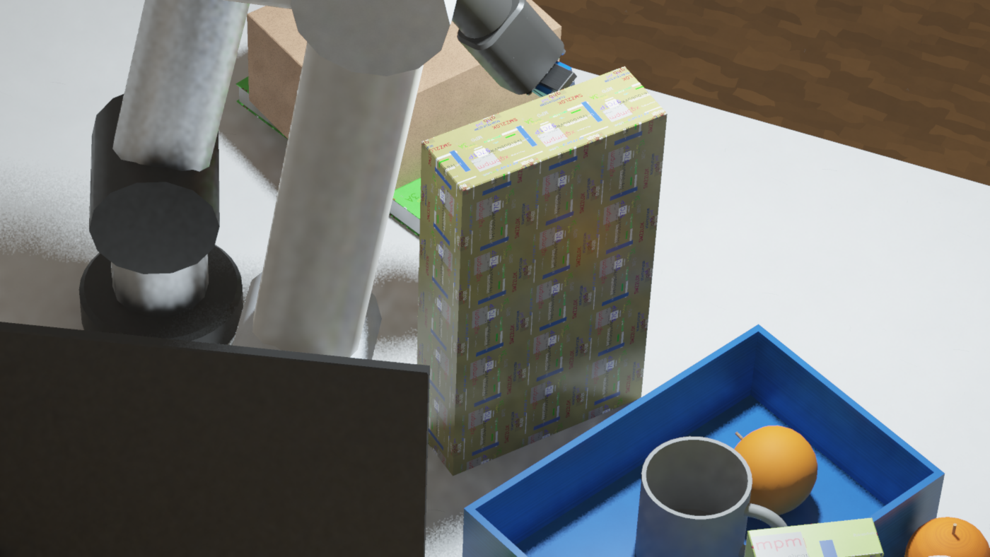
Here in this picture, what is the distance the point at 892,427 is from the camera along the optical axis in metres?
2.606

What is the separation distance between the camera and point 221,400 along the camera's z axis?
2014mm

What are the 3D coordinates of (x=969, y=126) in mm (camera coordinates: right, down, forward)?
(545, -174, 3814)

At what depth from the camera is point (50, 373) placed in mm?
2014

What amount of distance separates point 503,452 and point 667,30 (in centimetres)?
142.7

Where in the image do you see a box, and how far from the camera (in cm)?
[537,266], 244.2 cm

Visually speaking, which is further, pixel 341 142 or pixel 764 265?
pixel 764 265

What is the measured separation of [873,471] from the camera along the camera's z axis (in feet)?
8.319

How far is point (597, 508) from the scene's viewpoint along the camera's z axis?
253.3cm

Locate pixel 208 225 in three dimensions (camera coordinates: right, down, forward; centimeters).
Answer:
(-21.8, -4.0, 252.8)

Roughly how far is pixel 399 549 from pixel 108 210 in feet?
1.724

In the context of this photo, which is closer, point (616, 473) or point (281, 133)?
point (616, 473)

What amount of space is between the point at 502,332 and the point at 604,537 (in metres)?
0.179

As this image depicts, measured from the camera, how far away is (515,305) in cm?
245.8

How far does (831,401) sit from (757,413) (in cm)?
8.8

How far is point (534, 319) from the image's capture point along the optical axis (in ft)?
8.141

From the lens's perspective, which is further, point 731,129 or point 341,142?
point 731,129

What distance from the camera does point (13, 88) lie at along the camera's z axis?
2855mm
